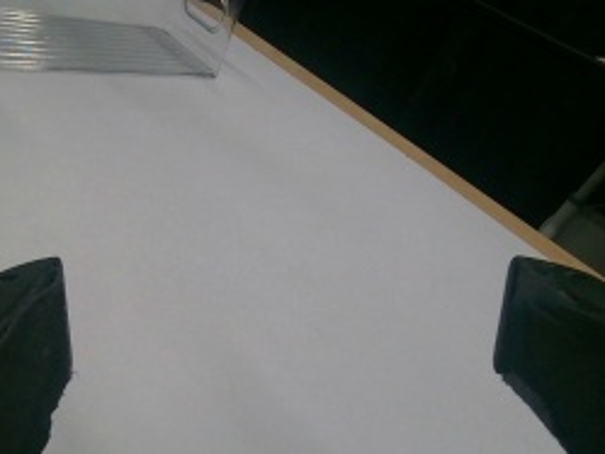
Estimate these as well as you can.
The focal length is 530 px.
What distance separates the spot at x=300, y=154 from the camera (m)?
I'd estimate 0.389m.
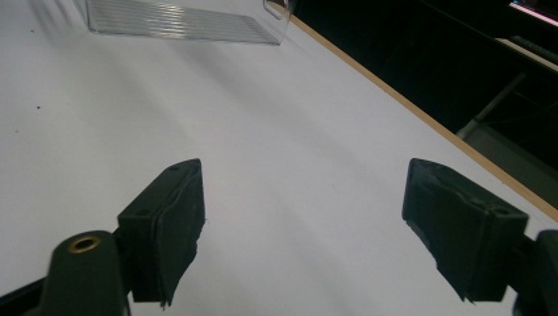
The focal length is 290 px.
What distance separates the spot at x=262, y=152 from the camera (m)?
I'd estimate 0.241m.
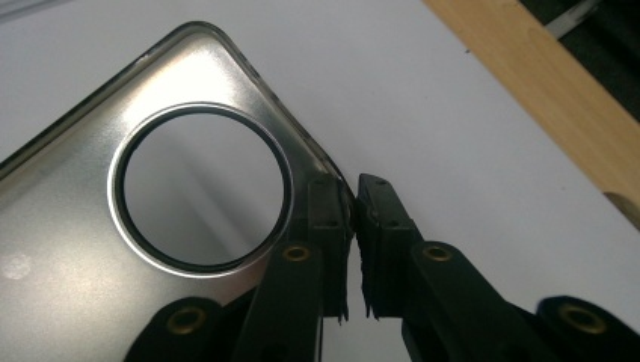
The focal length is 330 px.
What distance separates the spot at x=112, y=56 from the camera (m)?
I'd estimate 0.159m.
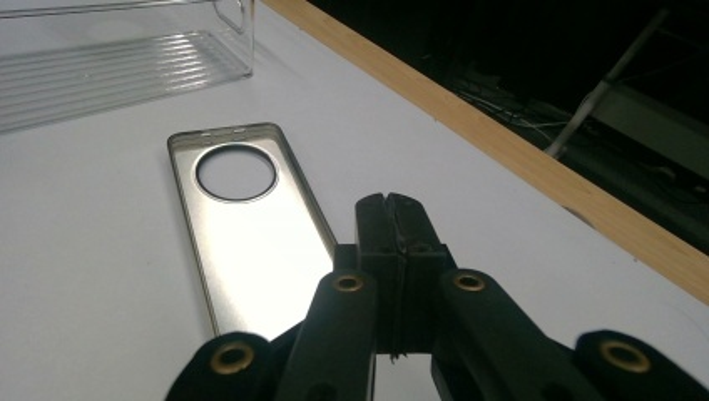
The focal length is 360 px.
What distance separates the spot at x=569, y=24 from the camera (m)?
I'd estimate 1.634m.
